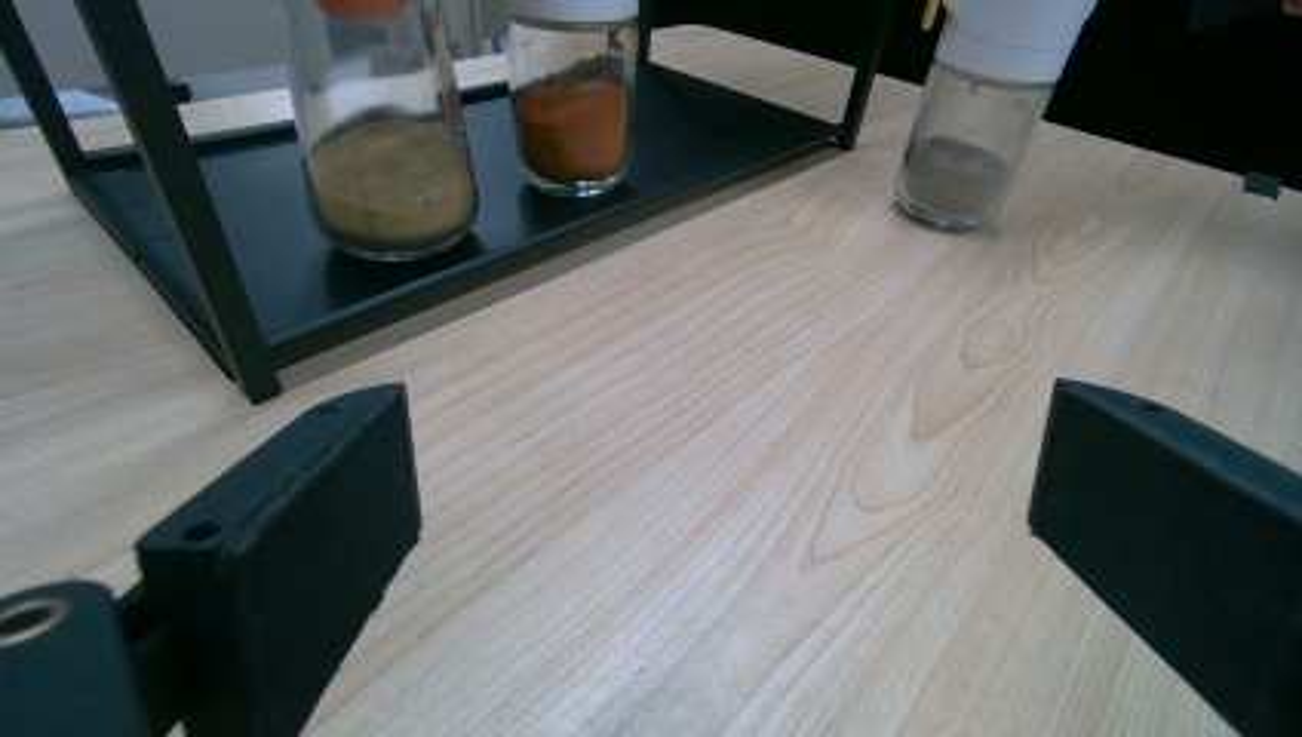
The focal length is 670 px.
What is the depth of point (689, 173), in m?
0.375
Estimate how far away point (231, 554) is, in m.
0.057
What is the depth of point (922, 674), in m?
0.167
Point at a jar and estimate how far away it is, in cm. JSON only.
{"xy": [373, 78], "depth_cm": 23.3}
